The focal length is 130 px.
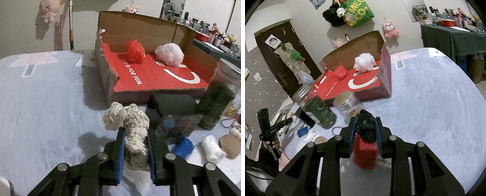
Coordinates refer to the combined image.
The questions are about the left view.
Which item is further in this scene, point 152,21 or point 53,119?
point 152,21

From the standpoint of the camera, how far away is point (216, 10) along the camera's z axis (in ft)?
3.83

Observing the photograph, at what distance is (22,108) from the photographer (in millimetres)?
187

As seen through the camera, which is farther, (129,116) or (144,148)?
(129,116)

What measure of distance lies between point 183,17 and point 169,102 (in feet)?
5.11

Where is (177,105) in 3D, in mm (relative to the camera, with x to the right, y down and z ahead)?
(70, 9, 152)

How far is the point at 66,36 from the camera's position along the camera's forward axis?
1071 mm

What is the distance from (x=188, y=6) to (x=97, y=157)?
5.562ft

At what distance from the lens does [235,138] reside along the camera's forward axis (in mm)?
177

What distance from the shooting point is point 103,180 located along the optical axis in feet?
0.22

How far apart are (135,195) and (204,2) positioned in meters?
1.91

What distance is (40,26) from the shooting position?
91.9 centimetres

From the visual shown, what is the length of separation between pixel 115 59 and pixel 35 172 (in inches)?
13.44

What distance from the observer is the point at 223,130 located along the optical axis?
20.6 centimetres

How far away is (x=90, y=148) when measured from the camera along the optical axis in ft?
0.52

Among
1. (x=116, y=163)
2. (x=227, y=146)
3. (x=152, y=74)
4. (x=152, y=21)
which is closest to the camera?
(x=116, y=163)

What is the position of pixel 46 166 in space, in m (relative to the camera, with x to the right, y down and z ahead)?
(-0.092, 0.082, 0.128)
